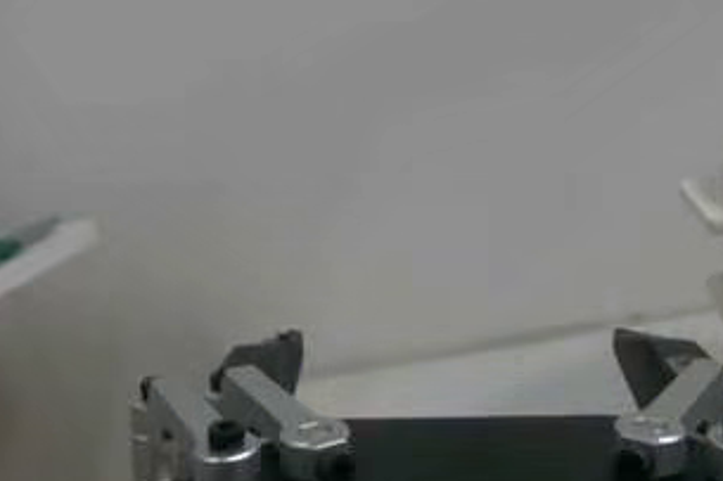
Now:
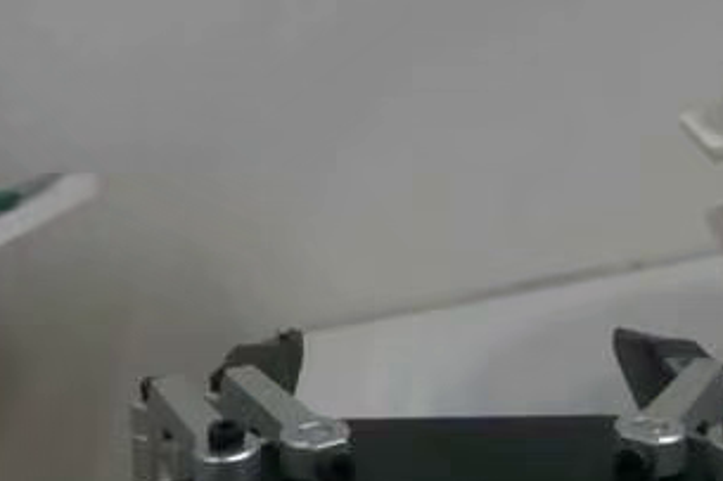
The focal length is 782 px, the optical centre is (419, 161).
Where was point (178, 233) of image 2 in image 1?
[176, 278]
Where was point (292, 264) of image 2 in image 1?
[290, 311]
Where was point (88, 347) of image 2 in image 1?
[83, 391]
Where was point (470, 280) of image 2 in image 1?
[468, 331]
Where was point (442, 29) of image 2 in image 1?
[443, 81]
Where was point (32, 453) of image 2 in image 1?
out of view
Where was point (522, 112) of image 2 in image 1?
[522, 164]
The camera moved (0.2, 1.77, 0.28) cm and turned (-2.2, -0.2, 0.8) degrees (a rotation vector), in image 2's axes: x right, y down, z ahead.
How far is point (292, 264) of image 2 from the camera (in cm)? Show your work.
Match in image 1: (290, 311)
Lens distortion: small
Corrected for the turn = (290, 311) rotated by (2.2, 0.2, -0.8) degrees = (296, 282)
Shift in y = 282 - 264 = 18 px
Pixels from centre = 282 - 161 = 121 px
Depth = (focal length · move down - pixels from centre · move ahead) / shift = (782 · 1.77 - 121 · 0.28) / 18 = (1384.14 - 33.88) / 18 = 1350.26 / 18 = 75.0 cm
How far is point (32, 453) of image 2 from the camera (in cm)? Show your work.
Match in image 1: out of view, so can't triangulate
Estimated depth ≈ 84.2 cm
